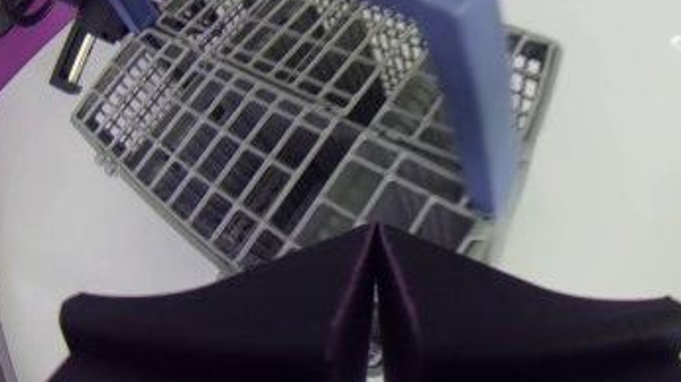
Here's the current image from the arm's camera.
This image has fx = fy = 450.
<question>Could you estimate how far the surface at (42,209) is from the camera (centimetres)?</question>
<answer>Roughly 37.0 cm.</answer>
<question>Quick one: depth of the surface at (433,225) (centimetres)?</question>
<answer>Looks like 14.6 cm.</answer>
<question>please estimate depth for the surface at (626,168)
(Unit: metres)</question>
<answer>0.247 m.</answer>
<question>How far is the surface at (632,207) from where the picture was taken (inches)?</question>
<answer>9.3 in or so.</answer>
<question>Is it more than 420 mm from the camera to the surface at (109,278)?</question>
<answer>No</answer>
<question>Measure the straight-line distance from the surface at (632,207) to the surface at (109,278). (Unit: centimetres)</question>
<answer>approx 37.4 cm</answer>
